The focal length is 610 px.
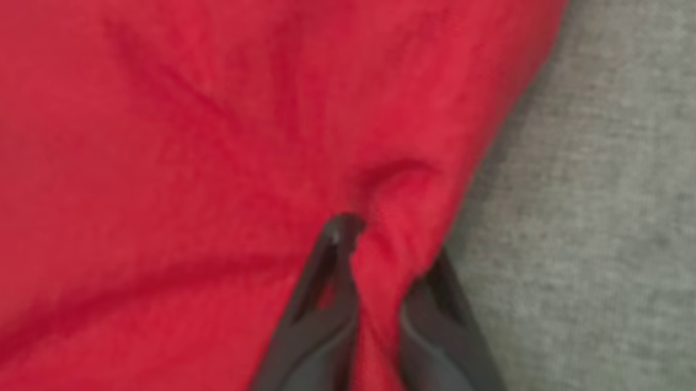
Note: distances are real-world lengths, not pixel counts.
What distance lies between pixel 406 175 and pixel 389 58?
0.061 feet

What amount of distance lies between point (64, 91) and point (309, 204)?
0.156 ft

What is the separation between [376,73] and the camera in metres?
0.093

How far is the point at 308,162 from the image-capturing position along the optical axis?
0.325 feet

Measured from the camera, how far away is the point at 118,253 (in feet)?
0.324

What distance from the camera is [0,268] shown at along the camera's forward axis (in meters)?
0.102

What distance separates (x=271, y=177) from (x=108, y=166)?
0.090ft

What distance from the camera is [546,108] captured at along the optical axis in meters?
0.096

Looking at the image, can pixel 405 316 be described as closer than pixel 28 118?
Yes

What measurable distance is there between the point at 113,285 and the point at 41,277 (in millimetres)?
13

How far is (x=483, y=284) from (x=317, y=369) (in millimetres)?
29

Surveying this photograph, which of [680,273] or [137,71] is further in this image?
[137,71]

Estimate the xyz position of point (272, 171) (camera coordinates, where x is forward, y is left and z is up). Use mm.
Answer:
(101, 13, 4)

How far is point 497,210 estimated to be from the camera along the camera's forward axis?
91mm

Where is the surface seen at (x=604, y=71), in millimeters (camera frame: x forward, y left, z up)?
(95, -42, 20)

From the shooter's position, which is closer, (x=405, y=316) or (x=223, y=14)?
(x=405, y=316)

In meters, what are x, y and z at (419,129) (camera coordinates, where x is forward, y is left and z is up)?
(0.087, -0.010, 0.010)

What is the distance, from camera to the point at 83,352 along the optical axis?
9.8 cm

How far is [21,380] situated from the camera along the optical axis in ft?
0.326

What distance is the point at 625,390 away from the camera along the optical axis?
7.6 cm
